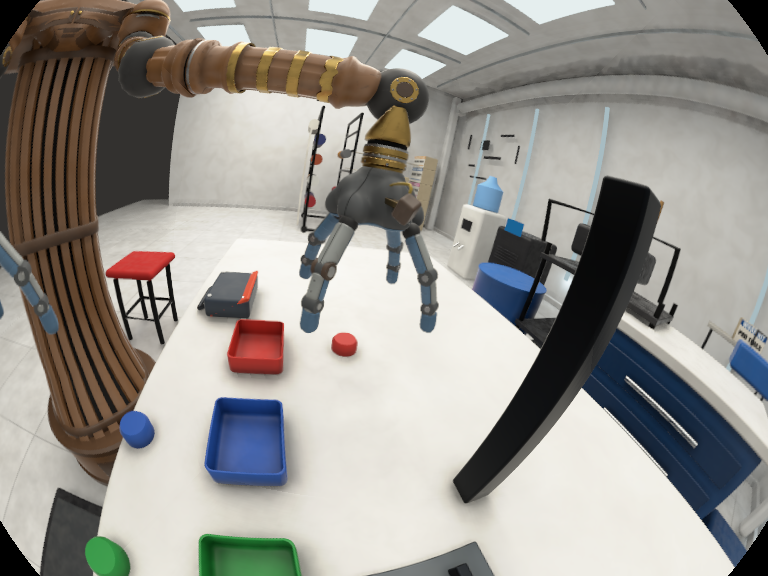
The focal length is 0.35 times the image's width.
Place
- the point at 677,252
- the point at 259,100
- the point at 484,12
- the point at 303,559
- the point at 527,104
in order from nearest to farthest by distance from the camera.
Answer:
the point at 303,559 < the point at 677,252 < the point at 484,12 < the point at 527,104 < the point at 259,100

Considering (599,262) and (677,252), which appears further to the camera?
(677,252)

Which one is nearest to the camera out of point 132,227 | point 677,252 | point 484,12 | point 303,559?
point 303,559

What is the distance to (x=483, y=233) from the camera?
125.61 inches

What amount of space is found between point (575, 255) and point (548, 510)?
3663 mm

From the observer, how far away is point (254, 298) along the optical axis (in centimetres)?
57.0

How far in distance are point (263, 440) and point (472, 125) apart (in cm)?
670.7

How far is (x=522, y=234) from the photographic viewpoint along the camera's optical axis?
8.163 feet

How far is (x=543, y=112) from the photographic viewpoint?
3.322 metres

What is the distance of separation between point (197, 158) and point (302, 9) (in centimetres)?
383.1

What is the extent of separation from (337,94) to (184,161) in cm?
655.2

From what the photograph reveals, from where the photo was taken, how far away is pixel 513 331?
0.690 m

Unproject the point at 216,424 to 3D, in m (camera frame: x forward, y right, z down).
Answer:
(0.258, -0.205, 0.167)

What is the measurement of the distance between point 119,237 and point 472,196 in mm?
6506

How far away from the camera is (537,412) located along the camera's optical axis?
0.181 metres

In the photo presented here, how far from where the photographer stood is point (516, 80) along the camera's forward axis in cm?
354.9

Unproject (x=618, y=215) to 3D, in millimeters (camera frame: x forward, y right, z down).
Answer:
(126, 154, -48)

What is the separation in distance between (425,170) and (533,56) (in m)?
3.399

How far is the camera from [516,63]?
9.657 ft

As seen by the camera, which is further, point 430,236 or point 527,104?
point 430,236

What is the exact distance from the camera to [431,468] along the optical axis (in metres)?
0.290

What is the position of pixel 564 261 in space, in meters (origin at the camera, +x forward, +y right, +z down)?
(1.321, 1.044, -0.153)

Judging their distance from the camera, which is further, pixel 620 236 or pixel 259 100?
pixel 259 100
